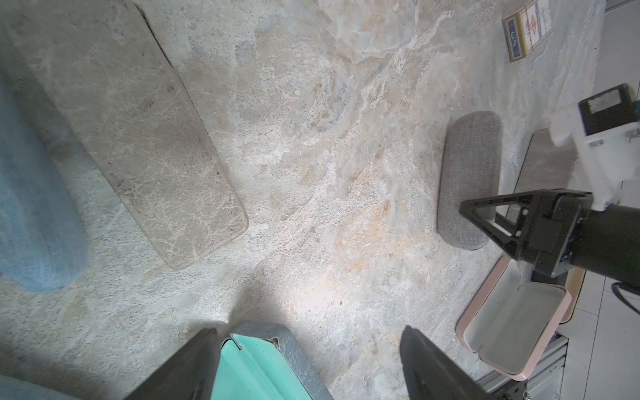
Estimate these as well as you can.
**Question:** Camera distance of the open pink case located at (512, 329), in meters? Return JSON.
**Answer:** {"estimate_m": 0.358}

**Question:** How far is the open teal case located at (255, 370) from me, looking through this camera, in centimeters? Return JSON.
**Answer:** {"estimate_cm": 21.9}

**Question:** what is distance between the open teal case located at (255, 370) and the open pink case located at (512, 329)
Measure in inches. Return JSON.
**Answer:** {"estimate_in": 15.9}

